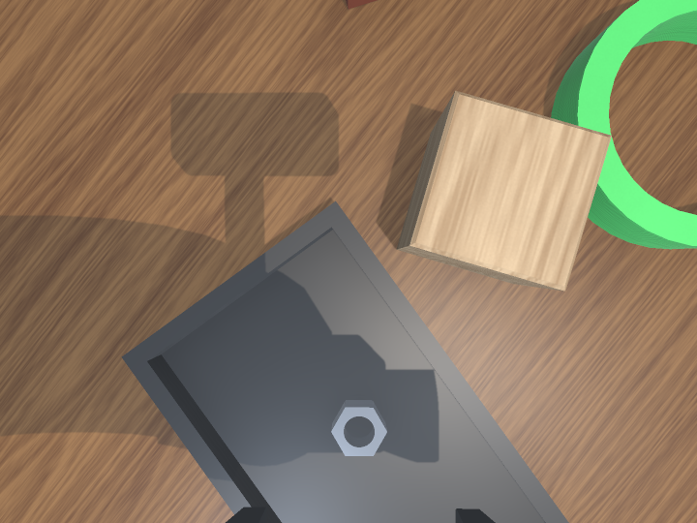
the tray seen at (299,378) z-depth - 19 cm
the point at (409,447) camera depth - 19 cm
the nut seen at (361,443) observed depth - 18 cm
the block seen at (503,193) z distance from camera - 14 cm
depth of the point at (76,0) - 20 cm
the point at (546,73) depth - 19 cm
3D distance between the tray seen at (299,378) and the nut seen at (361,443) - 4 cm
